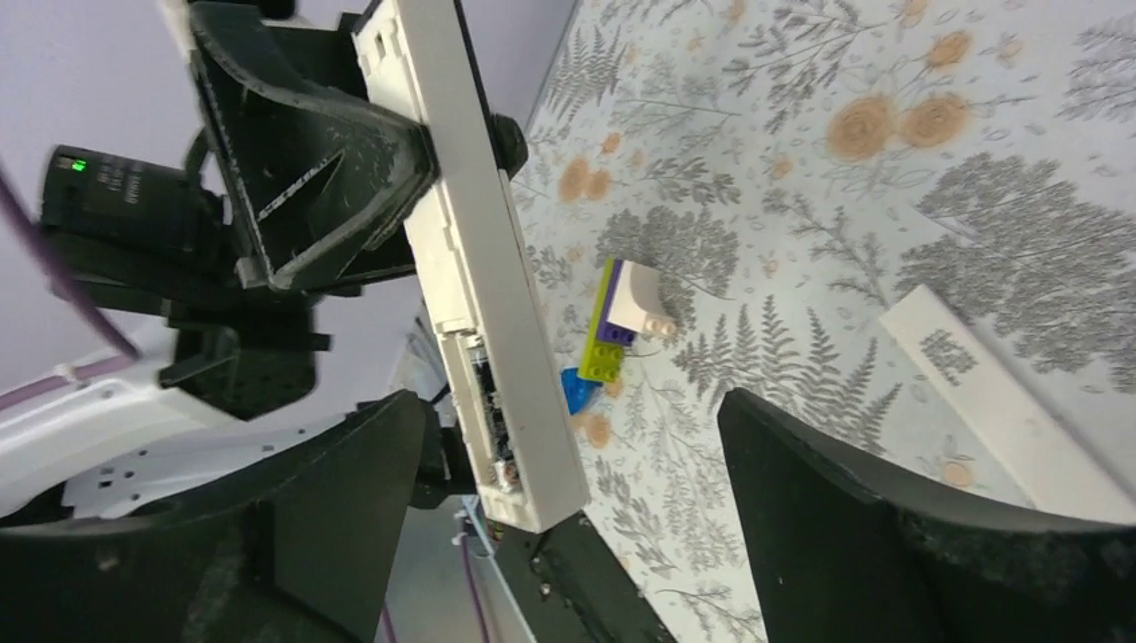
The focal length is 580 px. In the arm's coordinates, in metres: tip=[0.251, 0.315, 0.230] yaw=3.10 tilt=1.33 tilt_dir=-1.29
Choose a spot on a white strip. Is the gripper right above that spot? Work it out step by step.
White strip: at (1071, 488)
Going straight down, the gripper lands at: (937, 447)
Gap right in the picture ≈ 0.049 m
Gap up in the picture ≈ -0.020 m
Picture right, in the arm's axes = (cos(yaw), sin(yaw)) = (cos(3.10), sin(3.10)) = (-0.999, 0.042)
Picture up, in the arm's axes = (-sin(yaw), cos(yaw)) = (-0.042, -0.999)
Move = gap right * picture right + gap up * picture up = 0.049 * (-0.999, 0.042) + (-0.020) * (-0.042, -0.999) = (-0.048, 0.022) m
New position = tip + move = (0.251, 0.315) + (-0.048, 0.022) = (0.203, 0.337) m
Length of the move = sqrt((-0.048)^2 + 0.022^2) = 0.053 m
Lined up (within 0.02 m)? 0.053 >= 0.02, so no
